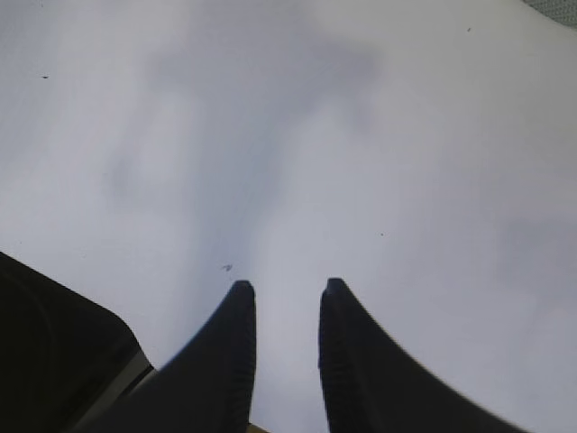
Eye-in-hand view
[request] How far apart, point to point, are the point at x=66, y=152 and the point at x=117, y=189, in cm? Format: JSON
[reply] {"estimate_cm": 4.5}
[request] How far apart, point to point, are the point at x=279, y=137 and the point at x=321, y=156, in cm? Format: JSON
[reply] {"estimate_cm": 3.6}
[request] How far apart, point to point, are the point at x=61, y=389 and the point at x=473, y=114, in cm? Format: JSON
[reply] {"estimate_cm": 51.6}
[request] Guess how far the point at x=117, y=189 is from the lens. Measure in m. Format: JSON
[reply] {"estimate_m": 0.334}
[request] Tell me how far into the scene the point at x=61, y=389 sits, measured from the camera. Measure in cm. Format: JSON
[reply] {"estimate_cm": 50.6}
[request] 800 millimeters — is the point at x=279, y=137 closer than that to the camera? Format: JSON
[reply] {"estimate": true}
